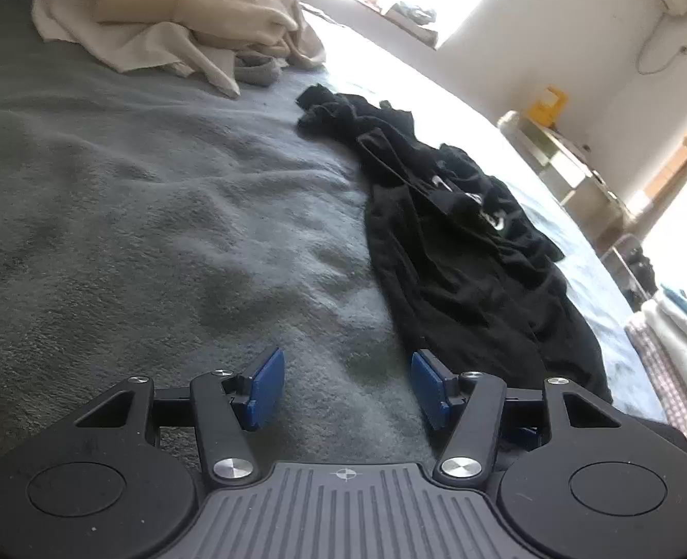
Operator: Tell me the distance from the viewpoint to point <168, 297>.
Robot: Roughly 6 in from the viewpoint.
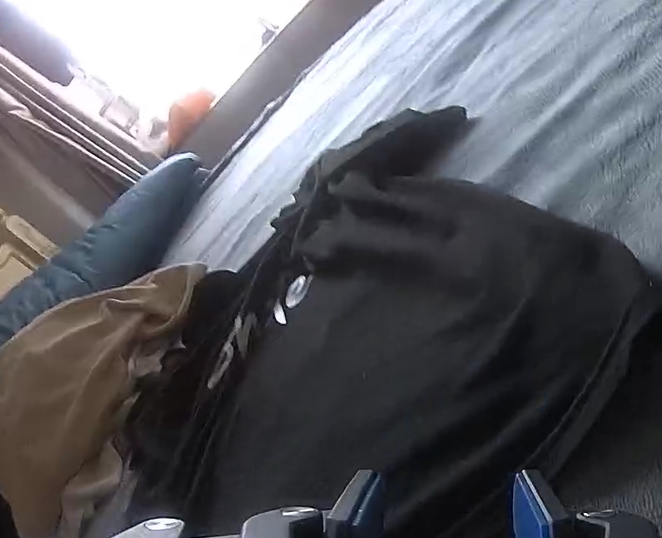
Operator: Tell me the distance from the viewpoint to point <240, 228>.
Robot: Roughly 36 in from the viewpoint.
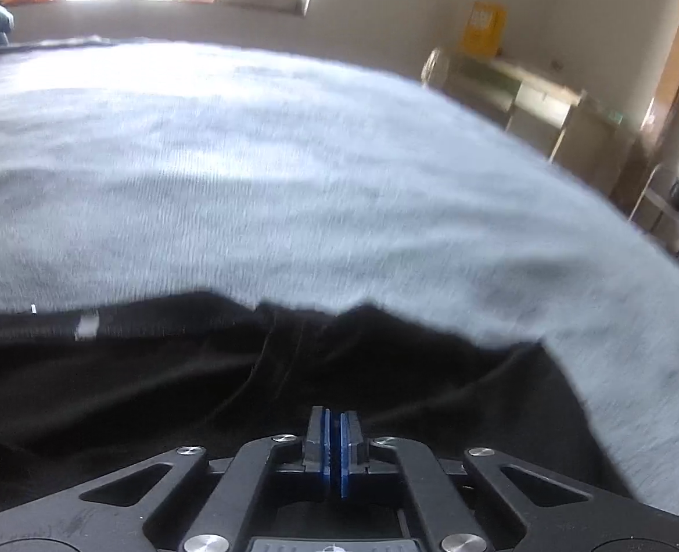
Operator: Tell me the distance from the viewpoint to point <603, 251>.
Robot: Roughly 16 in from the viewpoint.
